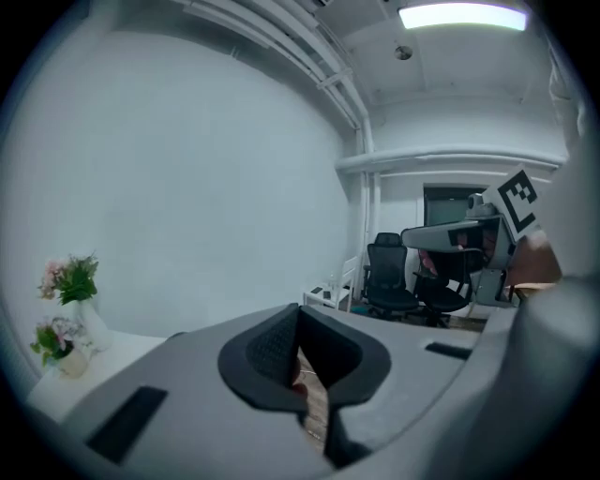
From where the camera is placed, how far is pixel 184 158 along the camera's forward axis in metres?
0.628

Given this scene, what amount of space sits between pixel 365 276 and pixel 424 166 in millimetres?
1889

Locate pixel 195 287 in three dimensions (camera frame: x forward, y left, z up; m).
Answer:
(0.740, 0.657, -0.308)

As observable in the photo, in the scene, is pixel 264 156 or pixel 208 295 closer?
pixel 208 295

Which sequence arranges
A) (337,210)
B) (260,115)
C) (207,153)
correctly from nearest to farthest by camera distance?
(207,153), (260,115), (337,210)

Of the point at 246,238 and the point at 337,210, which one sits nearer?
the point at 246,238

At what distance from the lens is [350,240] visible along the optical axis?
7.750 feet

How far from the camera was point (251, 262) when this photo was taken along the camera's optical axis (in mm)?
1046

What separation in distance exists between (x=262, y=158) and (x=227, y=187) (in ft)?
1.320

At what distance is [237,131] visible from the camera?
84.4 centimetres

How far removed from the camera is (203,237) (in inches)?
30.58

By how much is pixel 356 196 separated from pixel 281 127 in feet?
5.430

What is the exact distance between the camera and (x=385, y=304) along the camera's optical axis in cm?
114.9

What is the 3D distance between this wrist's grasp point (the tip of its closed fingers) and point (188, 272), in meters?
0.922

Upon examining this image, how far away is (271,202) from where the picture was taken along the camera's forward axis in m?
1.145

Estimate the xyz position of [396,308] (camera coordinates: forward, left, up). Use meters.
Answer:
(1.095, -0.900, -0.664)

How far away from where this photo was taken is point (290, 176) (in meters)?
1.279

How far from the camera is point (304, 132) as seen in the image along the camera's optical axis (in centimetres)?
137.4

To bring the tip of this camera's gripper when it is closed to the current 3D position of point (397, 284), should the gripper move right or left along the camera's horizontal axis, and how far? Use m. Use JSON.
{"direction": "right", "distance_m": 1.209}

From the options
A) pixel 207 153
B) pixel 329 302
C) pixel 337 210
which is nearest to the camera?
pixel 207 153

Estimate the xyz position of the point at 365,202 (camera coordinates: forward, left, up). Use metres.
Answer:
(1.988, -0.981, 0.537)

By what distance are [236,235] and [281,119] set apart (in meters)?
1.184

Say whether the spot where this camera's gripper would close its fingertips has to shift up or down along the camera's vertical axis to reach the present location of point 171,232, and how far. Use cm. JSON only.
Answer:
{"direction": "up", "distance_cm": 8.9}

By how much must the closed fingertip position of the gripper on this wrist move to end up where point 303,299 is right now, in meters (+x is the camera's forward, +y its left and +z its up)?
(1.450, -0.027, -0.658)

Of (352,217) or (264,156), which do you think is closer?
(264,156)

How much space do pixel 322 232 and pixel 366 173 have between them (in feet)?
3.955

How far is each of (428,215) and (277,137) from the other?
253.8 centimetres
